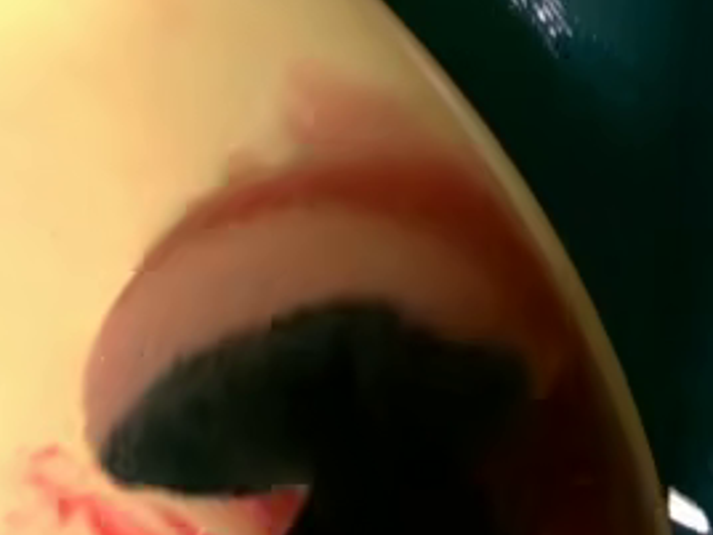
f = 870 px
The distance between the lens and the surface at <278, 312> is four inches.
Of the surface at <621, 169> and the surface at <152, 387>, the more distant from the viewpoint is the surface at <152, 387>.
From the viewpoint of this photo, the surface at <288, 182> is four inches away.
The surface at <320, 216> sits four inches from the camera.
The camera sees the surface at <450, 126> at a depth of four inches.
